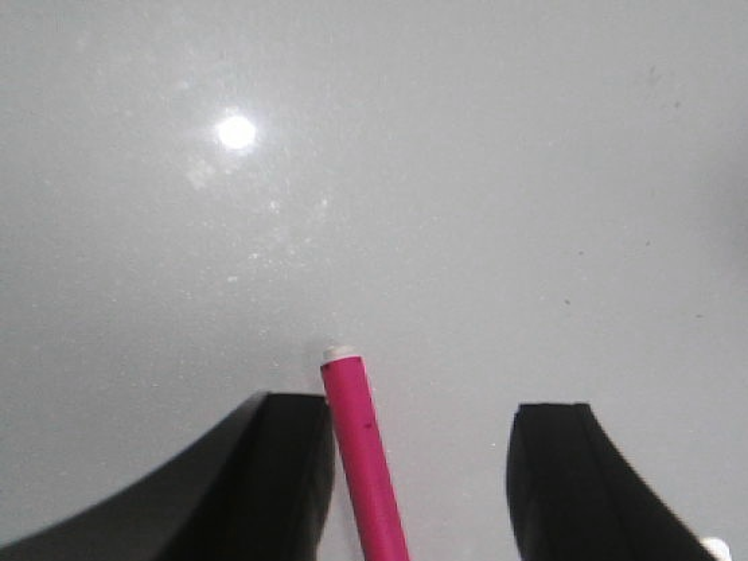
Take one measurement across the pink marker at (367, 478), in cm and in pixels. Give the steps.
Real size ≈ 1.5 cm
Edge pixels: (349, 483), (389, 473)
Size in pixels = √((389 - 349)² + (483 - 473)²) = 41 px
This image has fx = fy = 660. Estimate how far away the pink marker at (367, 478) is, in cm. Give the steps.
Depth = focal length × real size / size in pixels = 660 × 1.5 / 41 = 24.1 cm
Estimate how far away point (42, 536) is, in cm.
7.3
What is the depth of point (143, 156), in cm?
26.8
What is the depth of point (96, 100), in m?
0.272
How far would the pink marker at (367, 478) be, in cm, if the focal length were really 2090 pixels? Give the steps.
Depth = focal length × real size / size in pixels = 2090 × 1.5 / 41 = 76.5 cm
